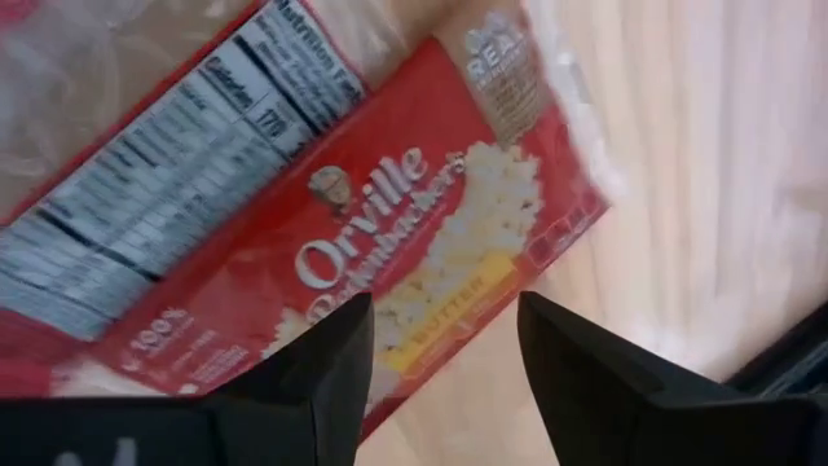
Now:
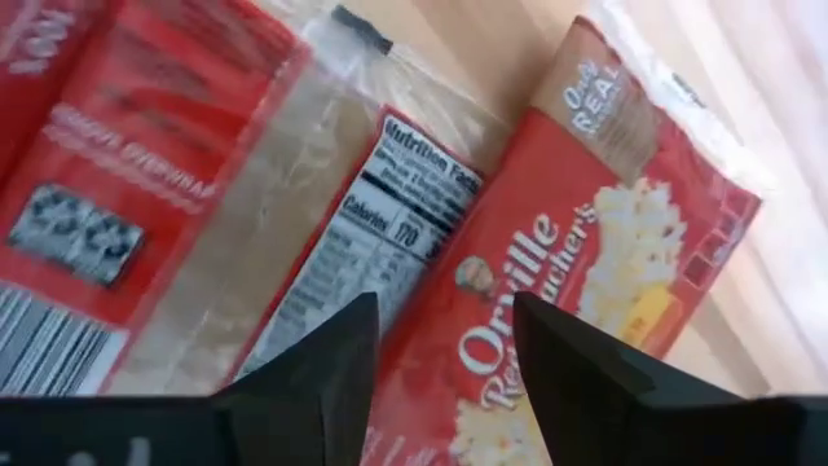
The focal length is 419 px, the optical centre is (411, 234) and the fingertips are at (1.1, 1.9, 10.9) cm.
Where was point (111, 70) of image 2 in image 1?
out of view
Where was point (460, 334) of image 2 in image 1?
[302, 242]
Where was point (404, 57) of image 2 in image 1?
out of view
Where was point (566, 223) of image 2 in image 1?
[435, 164]
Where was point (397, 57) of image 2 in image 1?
out of view
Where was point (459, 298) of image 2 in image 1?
[309, 205]
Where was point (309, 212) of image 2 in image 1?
[164, 54]
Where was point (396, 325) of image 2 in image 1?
[238, 216]
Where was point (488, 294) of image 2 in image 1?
[340, 210]
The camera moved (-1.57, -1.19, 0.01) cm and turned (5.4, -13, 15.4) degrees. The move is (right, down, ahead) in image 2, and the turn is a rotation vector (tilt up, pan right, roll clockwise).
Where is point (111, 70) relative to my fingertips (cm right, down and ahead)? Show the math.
Match in image 1: out of view, so can't triangulate
Depth ≈ 9.4 cm
Right of the camera ≈ -6.9 cm
Down from the camera ≈ -3.8 cm
From the fingertips = (right, down, depth) − fingertips = (-6.9, -3.8, 9.4) − (1.1, 1.9, 10.9) = (-8.0, -5.7, -1.5) cm
Between the fingers? no
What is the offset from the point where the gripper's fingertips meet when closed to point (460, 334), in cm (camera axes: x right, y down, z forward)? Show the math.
Match in image 1: (302, 242)
Lens distortion: small
With the camera's turn undone = (302, 242) rotated by (-5.4, 13, -15.4) degrees = (409, 296)
Disparity in x = 409 − 460 = -51 px
Pixels from centre = 409 − 411 = -2 px
Depth = (focal length × move right − pixels from centre × move ahead) ÷ disparity = (419 × (-1.57) − (-2) × 0.01) ÷ (-51) = (-657.83 − (-0.02)) ÷ (-51) = -657.81 ÷ (-51) = 12.9 cm
Right of the camera = (x − centre x) × depth ÷ focal length = (460 − 411) × 12.9 ÷ 419 = 1.5 cm
Down from the camera = (y − centre y) × depth ÷ focal length = (334 − 234) × 12.9 ÷ 419 = 3.1 cm
From the fingertips = (right, down, depth) − fingertips = (1.5, 3.1, 12.9) − (1.1, 1.9, 10.9) = (0.4, 1.2, 2.0) cm
Between the fingers? no
